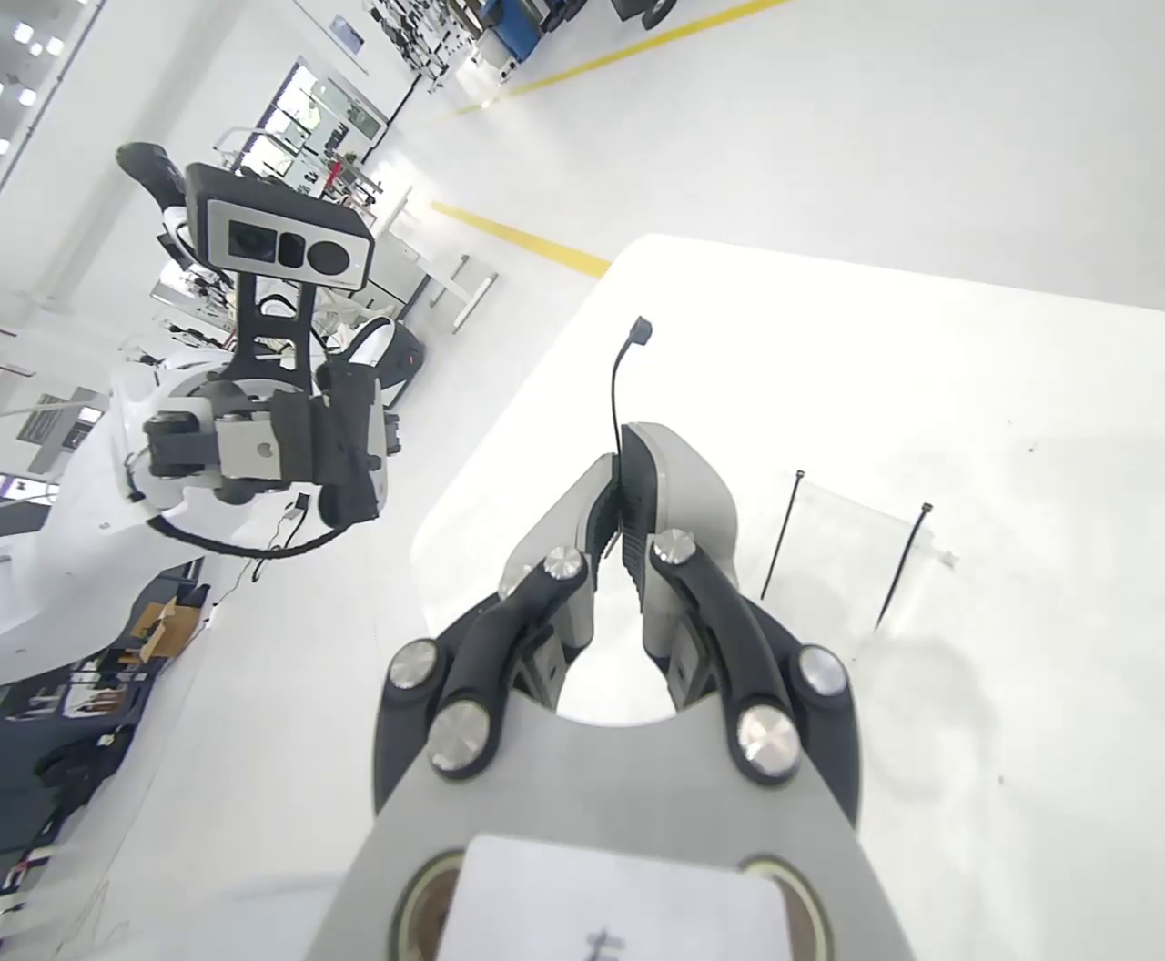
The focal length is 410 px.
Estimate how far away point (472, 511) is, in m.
0.549
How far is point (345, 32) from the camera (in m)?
4.803
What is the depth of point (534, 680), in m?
0.075
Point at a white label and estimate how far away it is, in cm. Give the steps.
Position in the image: (528, 899)
Edges: (454, 898), (782, 898)
Span in pixels = 782 − 454 = 328 px
Physical span ≈ 3.7 cm
Depth = focal length × physical span ÷ span in pixels = 410 × 3.7 ÷ 328 = 4.6 cm
